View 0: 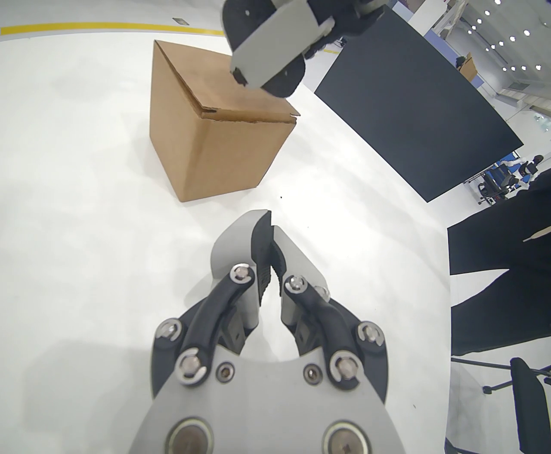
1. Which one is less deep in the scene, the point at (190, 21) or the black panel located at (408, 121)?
The black panel located at (408, 121).
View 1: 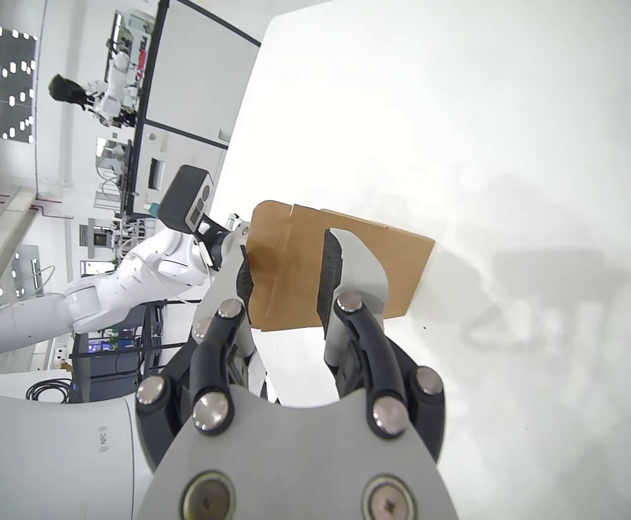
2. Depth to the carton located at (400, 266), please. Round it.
Roughly 8 inches from the viewpoint.
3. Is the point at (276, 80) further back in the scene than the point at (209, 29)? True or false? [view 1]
false
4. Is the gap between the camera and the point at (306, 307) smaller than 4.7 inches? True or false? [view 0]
true
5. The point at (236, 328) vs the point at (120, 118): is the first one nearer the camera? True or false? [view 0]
true
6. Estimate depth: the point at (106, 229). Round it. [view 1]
I'd say 205 inches.
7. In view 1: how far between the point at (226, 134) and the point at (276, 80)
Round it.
The distance is about 18 inches.
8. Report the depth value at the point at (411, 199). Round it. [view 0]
I'd estimate 16 inches.
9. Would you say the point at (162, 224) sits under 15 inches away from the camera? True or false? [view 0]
true
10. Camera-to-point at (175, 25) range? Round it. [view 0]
It's about 69 inches away.
